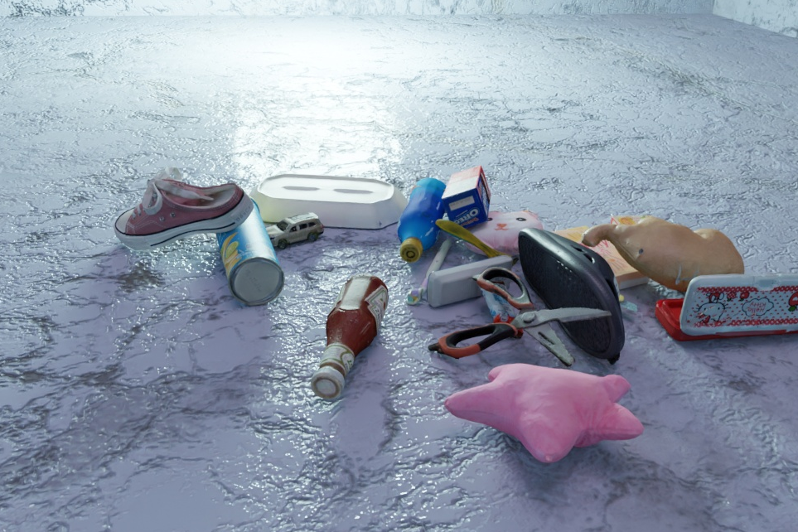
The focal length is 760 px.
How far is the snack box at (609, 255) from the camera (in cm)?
112.2
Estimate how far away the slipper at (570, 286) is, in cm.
96.4
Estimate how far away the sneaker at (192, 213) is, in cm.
103.0
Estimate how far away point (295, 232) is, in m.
1.10
